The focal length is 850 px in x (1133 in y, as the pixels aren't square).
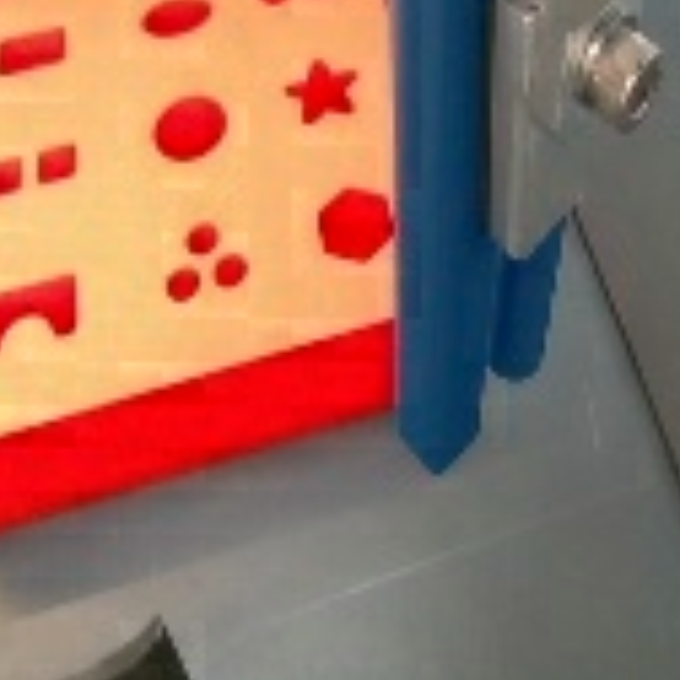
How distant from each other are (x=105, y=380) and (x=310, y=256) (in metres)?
0.092

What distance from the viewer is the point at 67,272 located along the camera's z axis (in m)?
0.380

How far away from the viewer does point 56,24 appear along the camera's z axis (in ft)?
1.520

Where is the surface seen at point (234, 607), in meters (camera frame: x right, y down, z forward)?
(-0.042, 0.082, 0.355)

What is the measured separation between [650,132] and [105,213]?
0.850 ft

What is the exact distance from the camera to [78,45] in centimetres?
45.4

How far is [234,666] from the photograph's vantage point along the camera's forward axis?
34.3 centimetres

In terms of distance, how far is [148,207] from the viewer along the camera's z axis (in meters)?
0.394

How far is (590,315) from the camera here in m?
0.405

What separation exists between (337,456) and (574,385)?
114 mm

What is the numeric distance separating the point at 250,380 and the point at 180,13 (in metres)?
0.191

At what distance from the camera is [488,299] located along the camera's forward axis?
0.151 metres

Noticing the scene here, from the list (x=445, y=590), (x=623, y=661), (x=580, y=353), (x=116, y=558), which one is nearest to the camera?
(x=623, y=661)

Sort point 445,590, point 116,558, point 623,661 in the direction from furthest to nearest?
point 116,558 → point 445,590 → point 623,661

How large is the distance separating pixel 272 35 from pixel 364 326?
155 millimetres

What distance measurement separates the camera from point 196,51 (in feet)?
1.457

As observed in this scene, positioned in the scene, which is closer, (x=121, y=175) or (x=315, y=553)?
(x=315, y=553)

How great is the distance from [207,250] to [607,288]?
7.55 inches

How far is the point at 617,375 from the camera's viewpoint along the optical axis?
38.8cm

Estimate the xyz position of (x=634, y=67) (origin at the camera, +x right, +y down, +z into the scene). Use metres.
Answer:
(0.038, -0.027, 0.105)

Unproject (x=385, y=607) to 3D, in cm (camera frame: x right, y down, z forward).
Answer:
(2.0, 8.2, 34.7)

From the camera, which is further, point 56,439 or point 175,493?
point 175,493

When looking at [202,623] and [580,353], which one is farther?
[580,353]
